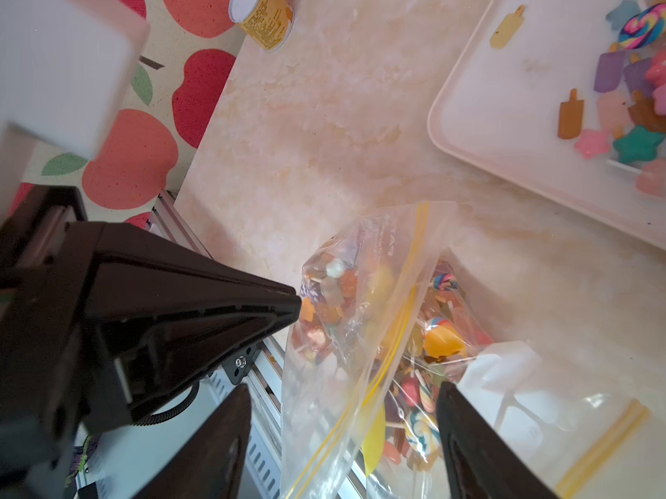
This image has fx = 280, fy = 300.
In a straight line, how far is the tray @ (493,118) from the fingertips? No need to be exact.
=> The tray @ (493,118) is 26 centimeters away.
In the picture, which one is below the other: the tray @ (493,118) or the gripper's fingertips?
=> The gripper's fingertips appear below the tray @ (493,118) in the picture.
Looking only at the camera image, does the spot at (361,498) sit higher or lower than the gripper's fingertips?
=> In the camera image, the spot at (361,498) appears lower than the gripper's fingertips.
